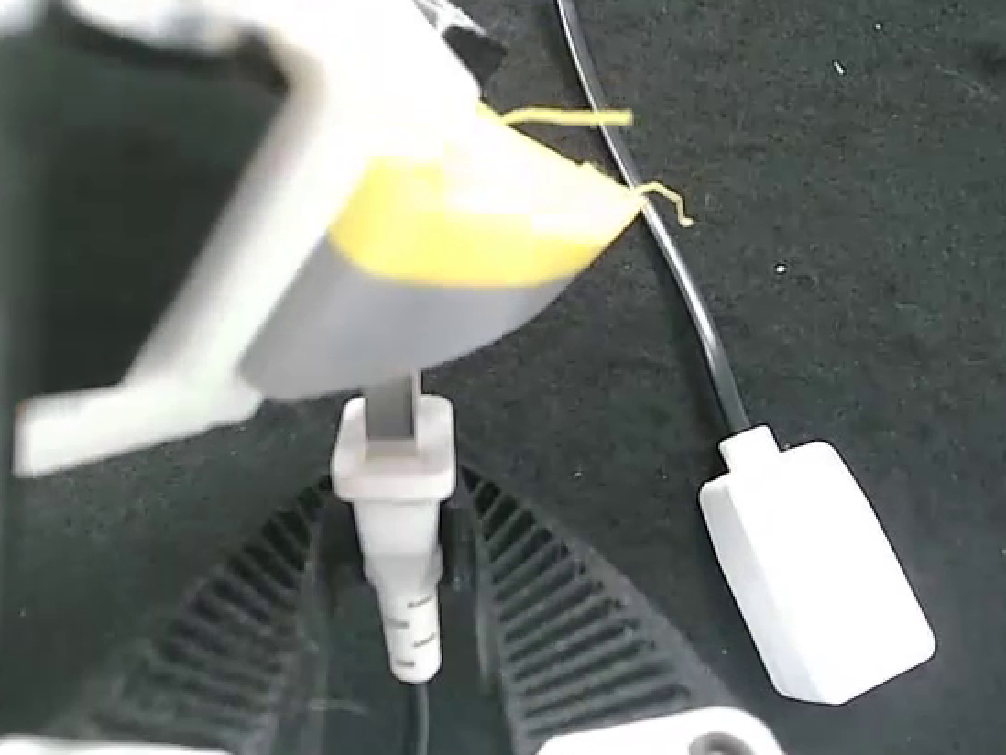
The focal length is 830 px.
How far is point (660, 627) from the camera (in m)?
0.092
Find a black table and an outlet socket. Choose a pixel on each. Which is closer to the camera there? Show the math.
Black table: at (915, 169), depth: about 22.2 cm
Outlet socket: at (818, 574), depth: about 16.8 cm
Compare the depths: 16.8 < 22.2
Answer: outlet socket
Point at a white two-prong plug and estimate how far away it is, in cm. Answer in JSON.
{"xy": [391, 471], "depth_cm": 10.9}
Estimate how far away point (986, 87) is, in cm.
23.3
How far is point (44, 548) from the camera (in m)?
0.170
